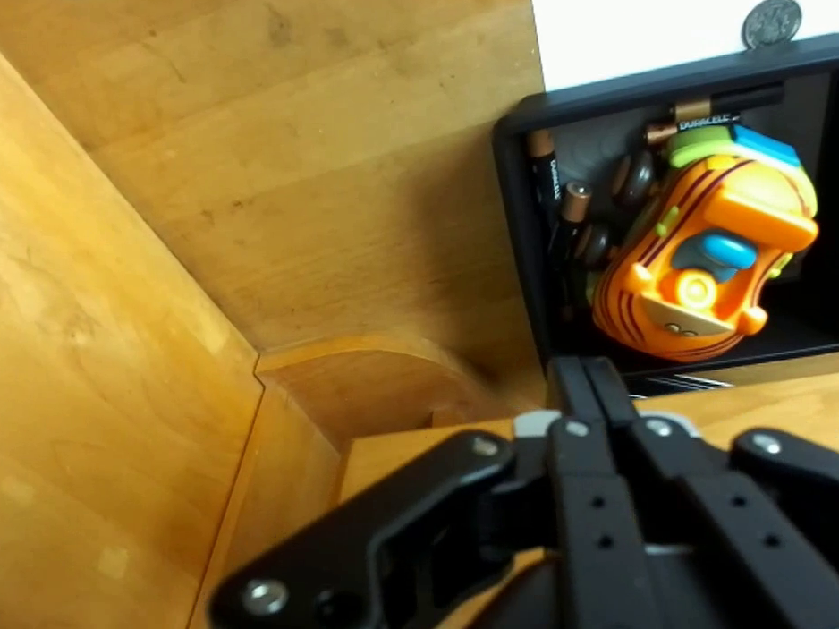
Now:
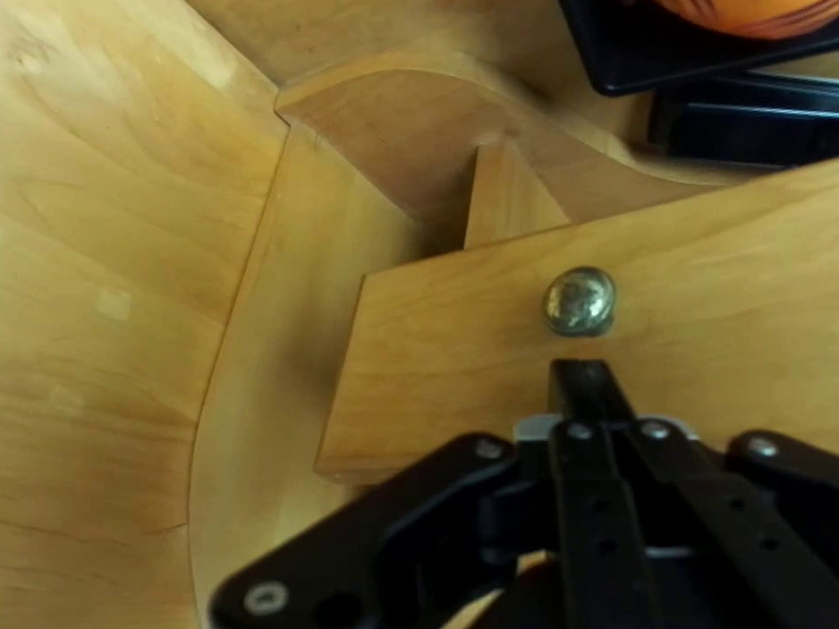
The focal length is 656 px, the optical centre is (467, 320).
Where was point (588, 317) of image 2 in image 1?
hidden
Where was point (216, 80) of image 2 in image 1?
[213, 348]
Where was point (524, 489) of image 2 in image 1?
on the gripper
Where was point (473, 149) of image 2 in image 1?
[428, 414]
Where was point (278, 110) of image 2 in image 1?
[258, 373]
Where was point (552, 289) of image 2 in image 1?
hidden
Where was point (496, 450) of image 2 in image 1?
on the gripper
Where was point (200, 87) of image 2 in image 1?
[202, 354]
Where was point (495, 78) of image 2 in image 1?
[454, 361]
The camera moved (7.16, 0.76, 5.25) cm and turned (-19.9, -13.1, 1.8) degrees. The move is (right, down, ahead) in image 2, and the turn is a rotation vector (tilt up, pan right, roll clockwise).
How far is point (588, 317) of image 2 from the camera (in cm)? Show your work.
Same point in image 1: hidden, so can't triangulate
Depth by eye ≈ 18.6 cm
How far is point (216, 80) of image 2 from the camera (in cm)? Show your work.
Same point in image 1: (213, 348)
Lens distortion: small
Corrected for the turn = (213, 348) rotated by (19.9, 13.1, -1.8) degrees = (366, 124)
Disparity in x = 366 − 216 = 150 px
Pixels from centre = 366 − 467 = -101 px
Depth = (focal length × move right − pixels from centre × move ahead) / disparity = (656 × 7.16 − (-101) × 5.25) / 150 = (4696.96 − (-530.25)) / 150 = 5227.21 / 150 = 34.8 cm
